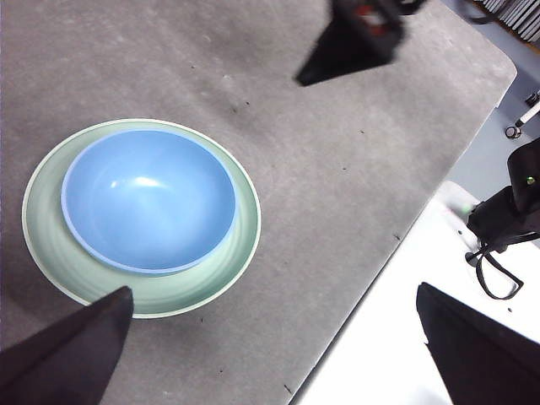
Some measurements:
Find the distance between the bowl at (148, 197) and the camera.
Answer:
36.7 cm.
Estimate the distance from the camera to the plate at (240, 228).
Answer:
37.8 cm.
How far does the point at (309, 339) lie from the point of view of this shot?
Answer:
35.9 cm.
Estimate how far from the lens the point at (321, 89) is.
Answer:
55.7 cm.
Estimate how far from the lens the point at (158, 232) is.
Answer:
35.6 cm.
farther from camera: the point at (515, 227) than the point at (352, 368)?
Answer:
Yes.
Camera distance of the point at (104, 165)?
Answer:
34.4 cm.
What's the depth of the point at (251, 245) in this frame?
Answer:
36.3 cm.
